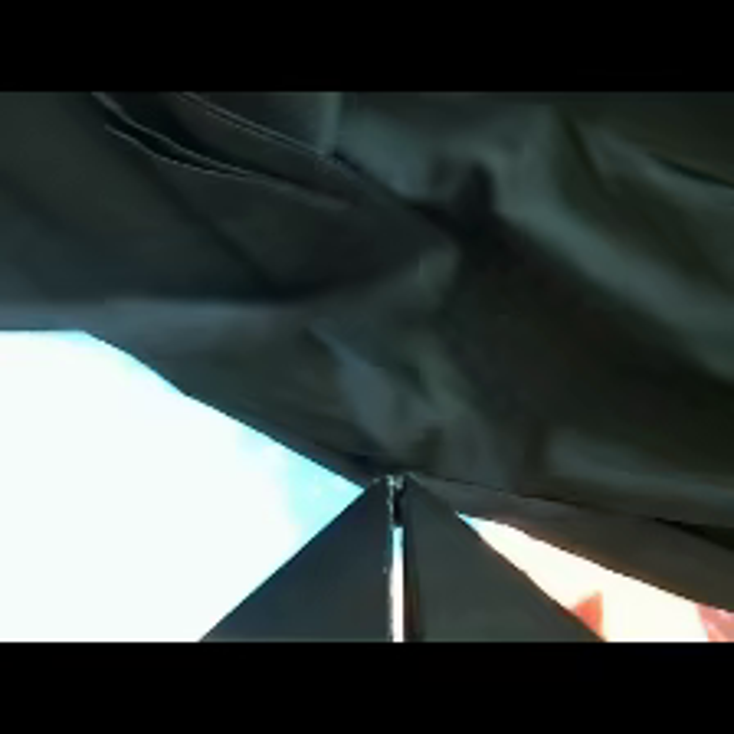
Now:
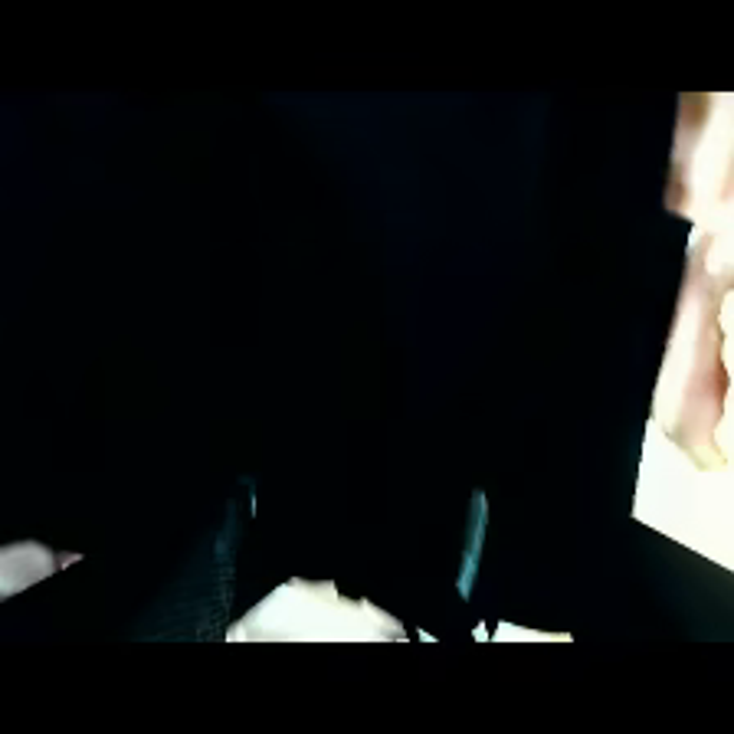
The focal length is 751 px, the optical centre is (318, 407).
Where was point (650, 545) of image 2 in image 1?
on the gripper
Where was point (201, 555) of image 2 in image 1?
on the gripper
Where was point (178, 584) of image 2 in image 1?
on the gripper
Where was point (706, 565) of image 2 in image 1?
on the gripper
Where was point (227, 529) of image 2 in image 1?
on the gripper
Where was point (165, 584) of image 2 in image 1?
on the gripper
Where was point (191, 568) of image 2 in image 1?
on the gripper
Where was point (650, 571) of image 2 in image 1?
on the gripper
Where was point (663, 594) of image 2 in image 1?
on the gripper
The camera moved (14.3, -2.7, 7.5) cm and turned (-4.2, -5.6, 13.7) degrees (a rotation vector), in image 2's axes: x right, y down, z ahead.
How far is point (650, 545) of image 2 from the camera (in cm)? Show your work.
Same point in image 1: it moves with the camera, so can't triangulate
Depth by eye ≈ 12.8 cm
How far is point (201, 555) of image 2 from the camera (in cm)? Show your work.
Same point in image 1: it moves with the camera, so can't triangulate
Depth by eye ≈ 13.5 cm
